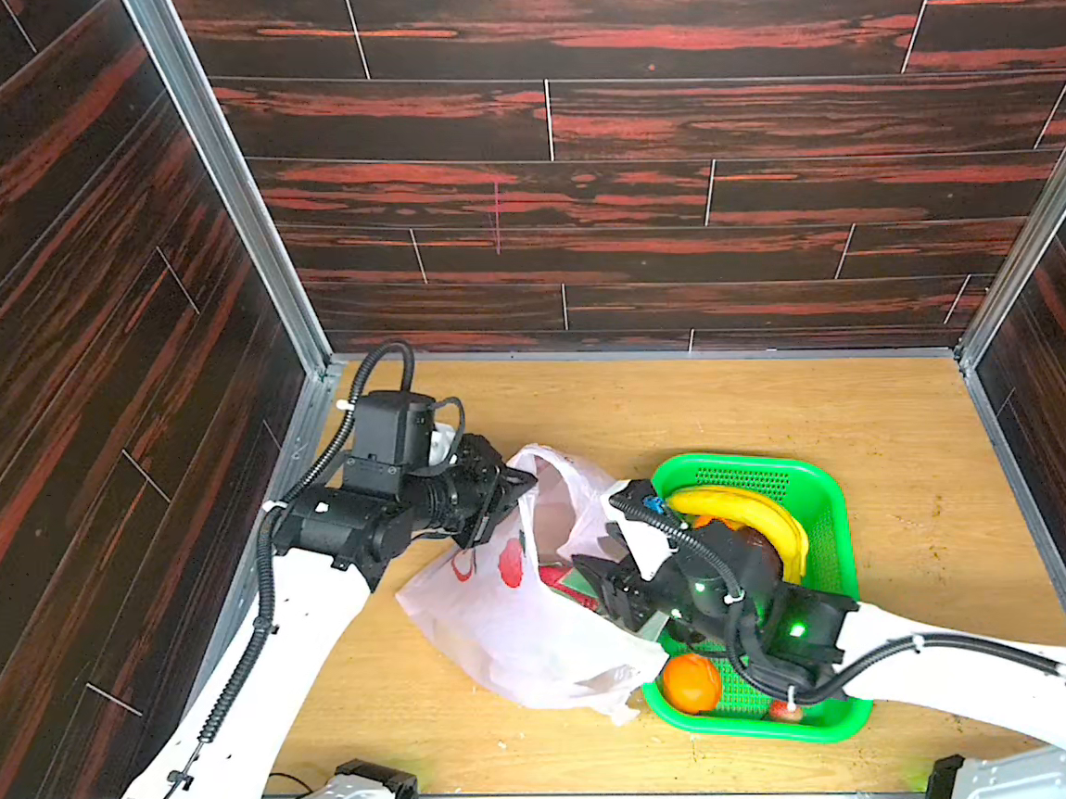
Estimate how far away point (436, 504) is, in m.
0.611
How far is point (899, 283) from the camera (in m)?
1.128
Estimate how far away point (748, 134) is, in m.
0.915
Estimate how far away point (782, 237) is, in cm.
104.9
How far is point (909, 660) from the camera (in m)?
0.507
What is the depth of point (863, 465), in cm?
105.7
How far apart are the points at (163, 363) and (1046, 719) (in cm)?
97.3
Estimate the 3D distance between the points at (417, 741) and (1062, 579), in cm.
93.3
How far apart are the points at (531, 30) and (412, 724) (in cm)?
85.9
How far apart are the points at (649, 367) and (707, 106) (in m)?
0.482
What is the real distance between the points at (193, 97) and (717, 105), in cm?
67.1
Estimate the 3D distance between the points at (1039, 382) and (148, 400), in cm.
124.6
